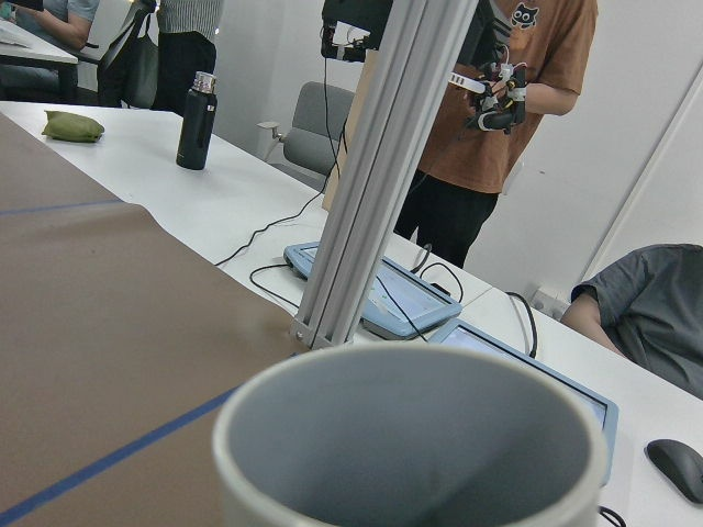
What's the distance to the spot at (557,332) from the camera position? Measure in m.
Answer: Depth: 1.062 metres.
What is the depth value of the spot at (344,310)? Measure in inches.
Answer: About 20.8 inches from the camera.
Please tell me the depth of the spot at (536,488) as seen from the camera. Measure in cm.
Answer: It's 12.6 centimetres away.
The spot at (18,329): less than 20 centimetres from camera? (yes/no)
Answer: No
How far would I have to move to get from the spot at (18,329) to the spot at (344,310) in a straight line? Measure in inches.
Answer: Around 11.9 inches.
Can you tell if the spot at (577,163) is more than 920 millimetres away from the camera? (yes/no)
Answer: Yes
